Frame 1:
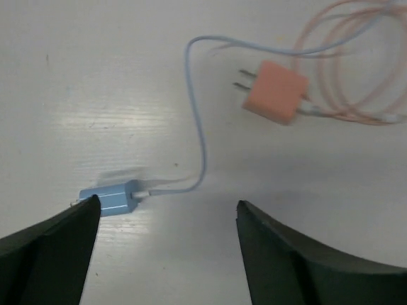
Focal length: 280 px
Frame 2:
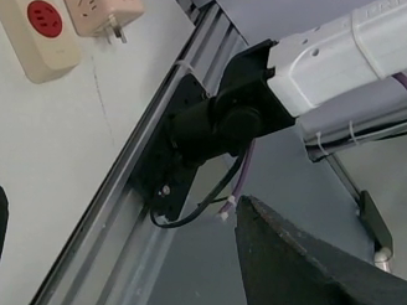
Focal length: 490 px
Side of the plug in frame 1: right.
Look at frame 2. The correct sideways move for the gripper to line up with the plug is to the left.
